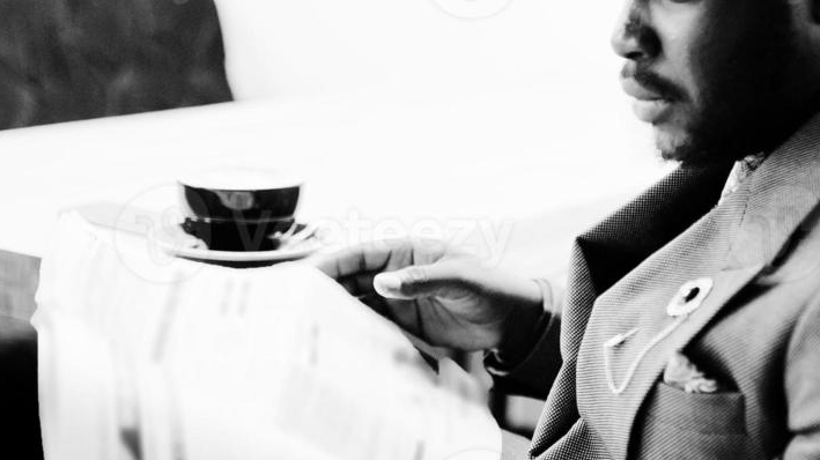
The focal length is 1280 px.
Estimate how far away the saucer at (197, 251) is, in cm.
119.2
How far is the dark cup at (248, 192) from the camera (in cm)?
120.9
